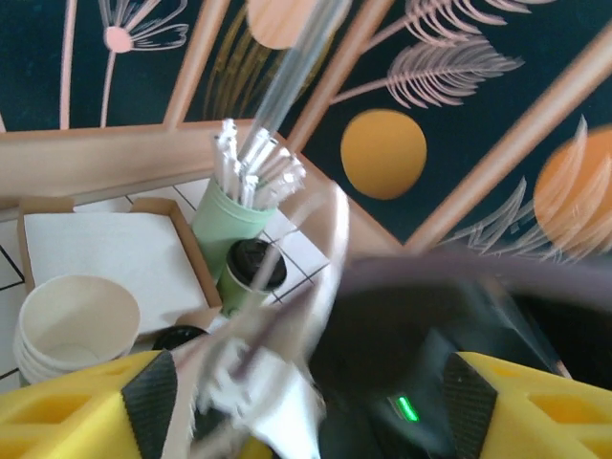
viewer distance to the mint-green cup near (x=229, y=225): 540 mm
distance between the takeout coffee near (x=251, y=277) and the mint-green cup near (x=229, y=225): 91 mm
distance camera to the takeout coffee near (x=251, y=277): 493 mm
